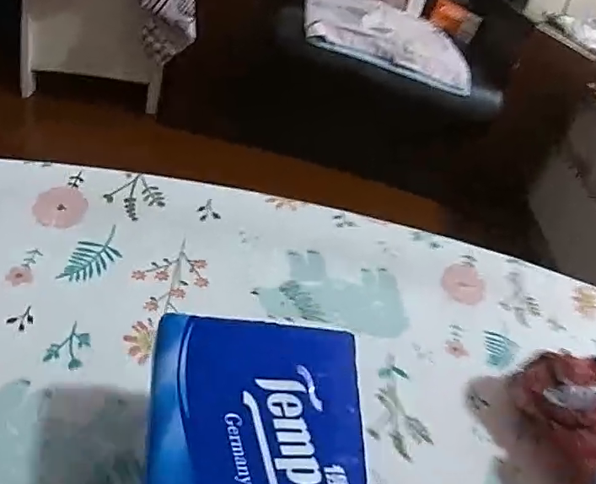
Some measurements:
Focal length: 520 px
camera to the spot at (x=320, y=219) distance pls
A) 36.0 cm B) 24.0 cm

B

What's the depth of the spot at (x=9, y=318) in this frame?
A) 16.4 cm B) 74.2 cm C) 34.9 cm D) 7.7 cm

A

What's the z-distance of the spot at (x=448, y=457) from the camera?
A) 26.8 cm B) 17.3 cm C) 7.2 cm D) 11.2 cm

B

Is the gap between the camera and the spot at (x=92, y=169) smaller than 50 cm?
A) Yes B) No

A

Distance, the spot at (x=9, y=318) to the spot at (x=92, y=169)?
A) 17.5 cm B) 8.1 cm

B

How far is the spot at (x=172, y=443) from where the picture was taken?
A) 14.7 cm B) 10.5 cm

B

